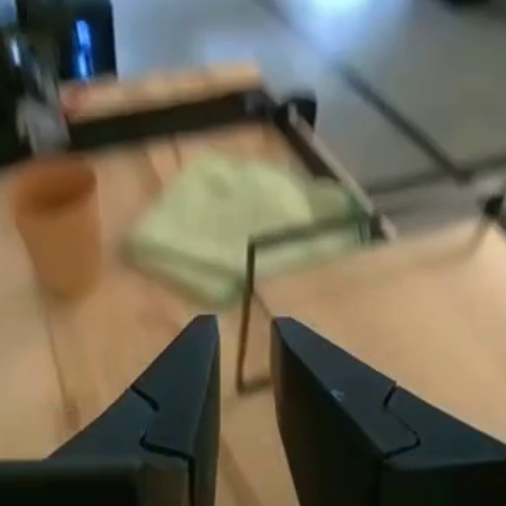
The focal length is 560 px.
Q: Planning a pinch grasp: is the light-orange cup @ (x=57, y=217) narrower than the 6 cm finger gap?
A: no
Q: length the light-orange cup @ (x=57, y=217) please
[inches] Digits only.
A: 5.6
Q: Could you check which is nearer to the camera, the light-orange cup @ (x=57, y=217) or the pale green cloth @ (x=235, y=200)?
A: light-orange cup
